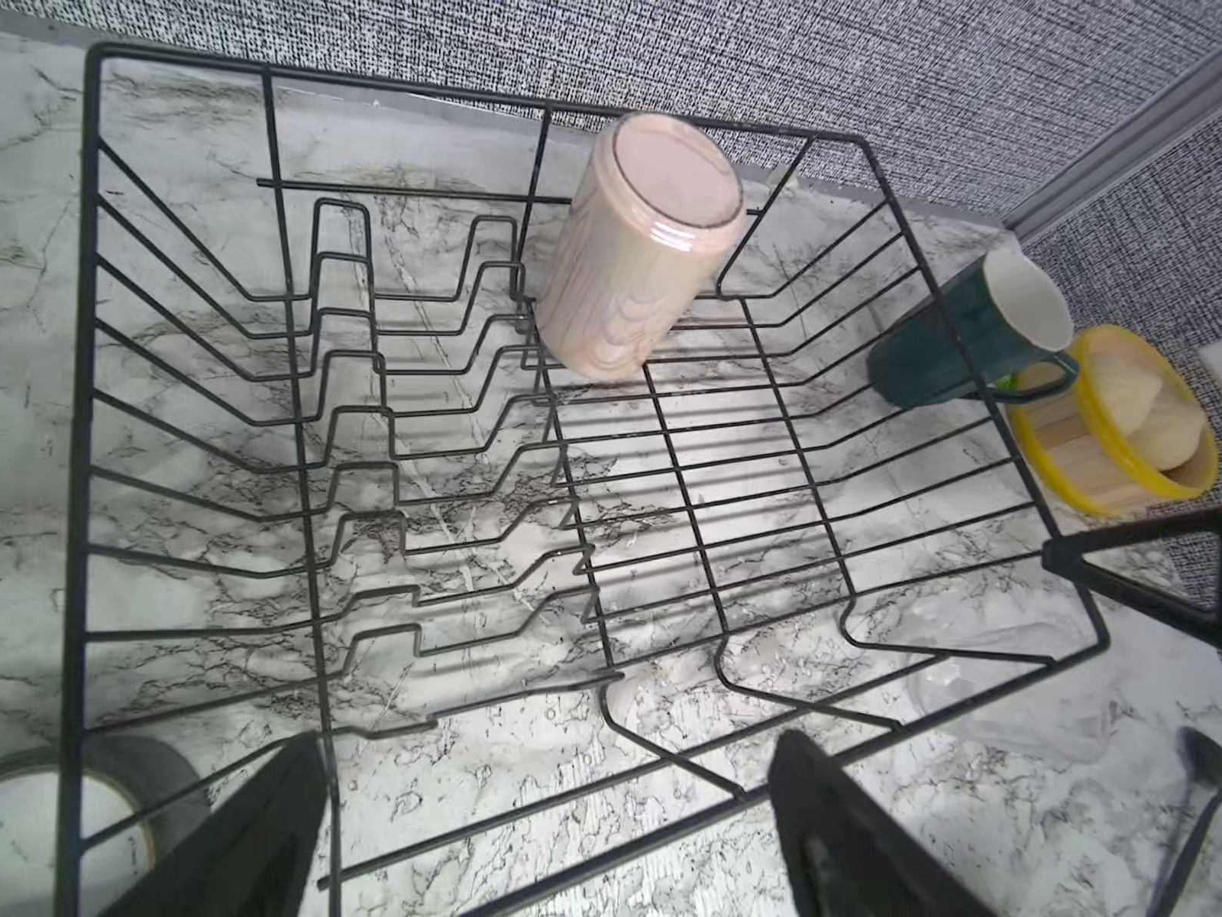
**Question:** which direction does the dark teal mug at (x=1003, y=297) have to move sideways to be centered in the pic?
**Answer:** left

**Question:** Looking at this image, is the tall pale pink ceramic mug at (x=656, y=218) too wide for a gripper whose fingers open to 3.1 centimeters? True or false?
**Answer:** true

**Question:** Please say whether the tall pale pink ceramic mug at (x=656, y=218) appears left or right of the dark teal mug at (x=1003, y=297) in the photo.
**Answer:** left

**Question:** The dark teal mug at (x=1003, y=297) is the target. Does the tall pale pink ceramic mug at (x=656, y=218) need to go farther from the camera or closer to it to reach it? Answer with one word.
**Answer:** farther

